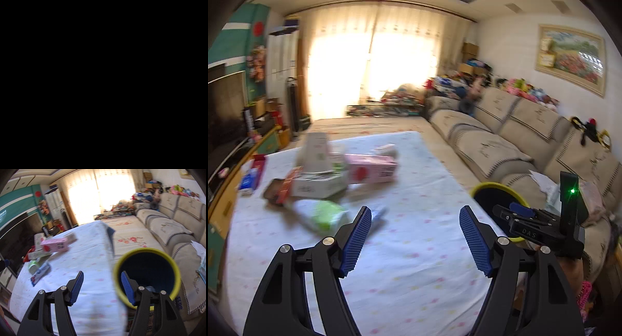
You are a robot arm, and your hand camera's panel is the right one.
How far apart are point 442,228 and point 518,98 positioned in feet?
6.351

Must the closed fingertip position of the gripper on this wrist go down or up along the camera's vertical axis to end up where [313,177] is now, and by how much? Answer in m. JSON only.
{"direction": "up", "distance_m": 0.022}

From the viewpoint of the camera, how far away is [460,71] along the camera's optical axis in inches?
94.39

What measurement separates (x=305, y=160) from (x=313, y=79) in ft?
9.003

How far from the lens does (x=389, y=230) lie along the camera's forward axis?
27.3 centimetres

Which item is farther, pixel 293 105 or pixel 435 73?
pixel 435 73

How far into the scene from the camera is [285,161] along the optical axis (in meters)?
0.366

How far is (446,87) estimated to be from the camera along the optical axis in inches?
84.64

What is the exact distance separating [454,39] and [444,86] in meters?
1.179

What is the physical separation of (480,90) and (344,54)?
227.8cm

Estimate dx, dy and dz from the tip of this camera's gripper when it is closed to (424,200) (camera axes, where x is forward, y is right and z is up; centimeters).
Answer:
(21.6, 2.5, -3.0)

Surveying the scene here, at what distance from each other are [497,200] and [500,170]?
2.146 feet

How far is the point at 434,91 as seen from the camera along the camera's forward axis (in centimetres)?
225.8

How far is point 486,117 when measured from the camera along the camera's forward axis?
1.881 metres

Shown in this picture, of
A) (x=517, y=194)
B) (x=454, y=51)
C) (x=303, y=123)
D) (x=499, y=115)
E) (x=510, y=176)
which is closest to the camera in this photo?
(x=517, y=194)

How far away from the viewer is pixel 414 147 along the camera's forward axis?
0.506 m

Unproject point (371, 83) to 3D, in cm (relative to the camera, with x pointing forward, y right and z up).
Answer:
(241.5, -72.1, 151.1)

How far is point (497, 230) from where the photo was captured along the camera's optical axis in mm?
293

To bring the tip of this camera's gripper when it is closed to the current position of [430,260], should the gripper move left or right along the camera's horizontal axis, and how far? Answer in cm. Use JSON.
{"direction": "right", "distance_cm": 2.8}

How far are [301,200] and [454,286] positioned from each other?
0.983 feet

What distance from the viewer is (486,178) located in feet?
3.757

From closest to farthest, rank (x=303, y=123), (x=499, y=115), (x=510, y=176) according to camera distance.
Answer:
(x=510, y=176)
(x=499, y=115)
(x=303, y=123)

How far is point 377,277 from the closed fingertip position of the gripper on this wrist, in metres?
0.155

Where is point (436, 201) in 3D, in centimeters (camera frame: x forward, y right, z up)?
(34.8, 5.1, -6.9)

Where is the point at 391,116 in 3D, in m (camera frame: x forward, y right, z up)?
(2.418, -0.354, 0.854)

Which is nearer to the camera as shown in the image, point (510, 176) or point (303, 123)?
point (510, 176)
